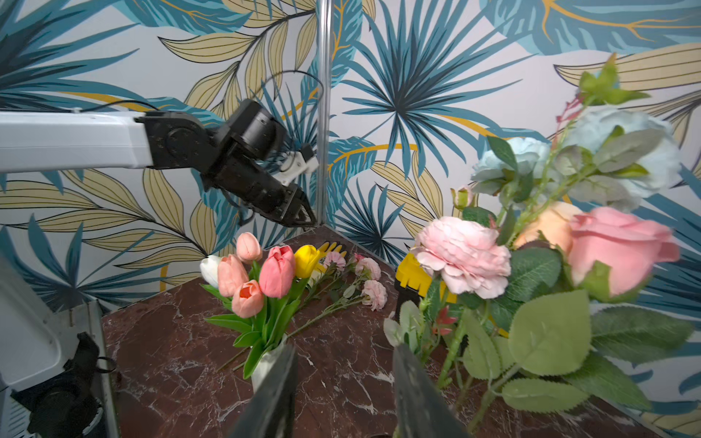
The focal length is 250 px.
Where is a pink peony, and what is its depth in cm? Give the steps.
Location: (456, 248)
Edges: (453, 292), (470, 221)
Size in pixels = √((470 - 453)² + (292 - 221)²) = 73 px
Actual size ≈ 5.7 cm
Distance from the camera = focal length × actual size / size in pixels = 250 × 5.7 / 73 = 19.5 cm
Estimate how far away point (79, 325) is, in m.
0.570
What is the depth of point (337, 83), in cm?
85.5
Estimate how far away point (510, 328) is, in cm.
20.0
